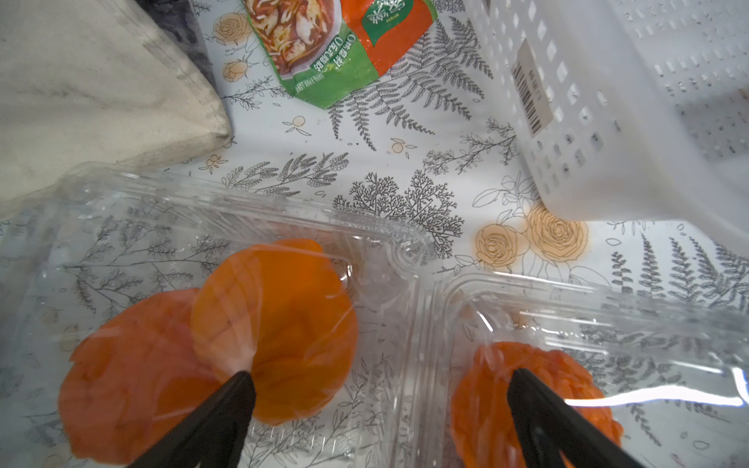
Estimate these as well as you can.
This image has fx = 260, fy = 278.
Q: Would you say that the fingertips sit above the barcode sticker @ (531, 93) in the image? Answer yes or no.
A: No.
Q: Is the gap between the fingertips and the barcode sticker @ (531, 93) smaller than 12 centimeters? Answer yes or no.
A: no
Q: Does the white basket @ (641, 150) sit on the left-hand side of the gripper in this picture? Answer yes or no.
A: no
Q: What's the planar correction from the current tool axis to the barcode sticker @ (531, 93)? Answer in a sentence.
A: The sideways and vertical offset from the gripper's axis to the barcode sticker @ (531, 93) is 7.9 centimeters to the right and 8.7 centimeters up.
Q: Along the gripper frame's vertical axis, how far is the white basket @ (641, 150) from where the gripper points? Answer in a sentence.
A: The up/down offset of the white basket @ (641, 150) from the tool axis, in the end effector's frame, is 7.5 centimeters up.
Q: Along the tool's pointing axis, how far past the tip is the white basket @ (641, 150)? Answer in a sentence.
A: The remaining forward travel before the fingers are even with the white basket @ (641, 150) is 0.9 centimeters.
